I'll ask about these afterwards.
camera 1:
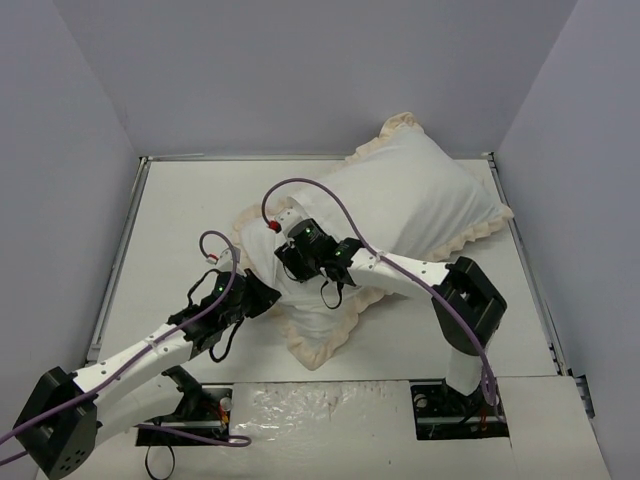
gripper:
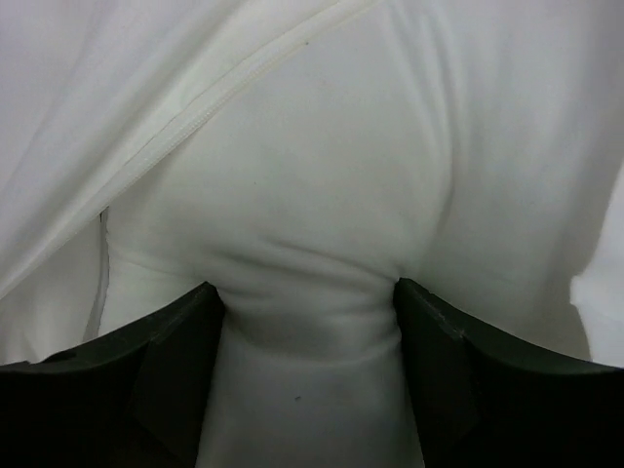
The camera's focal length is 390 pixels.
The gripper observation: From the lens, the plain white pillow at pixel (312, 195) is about 127mm away.
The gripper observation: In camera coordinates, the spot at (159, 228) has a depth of 131mm.
